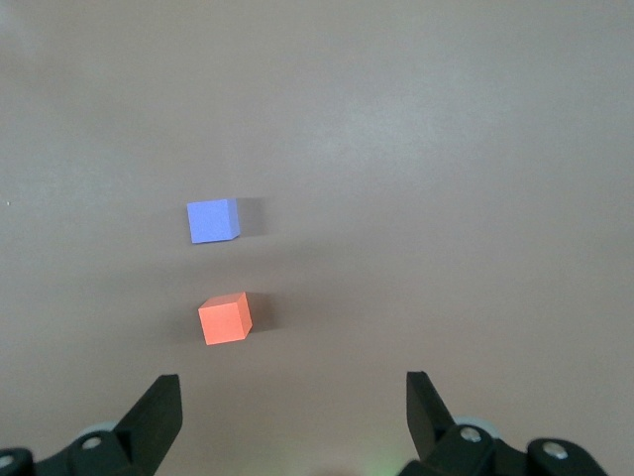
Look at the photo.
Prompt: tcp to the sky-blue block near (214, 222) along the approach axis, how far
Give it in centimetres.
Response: 41.5 centimetres

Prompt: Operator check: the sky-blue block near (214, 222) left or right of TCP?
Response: left

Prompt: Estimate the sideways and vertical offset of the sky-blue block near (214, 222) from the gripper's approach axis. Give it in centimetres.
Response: left: 14.2 centimetres, then up: 3.7 centimetres

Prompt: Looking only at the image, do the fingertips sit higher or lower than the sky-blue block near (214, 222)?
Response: lower

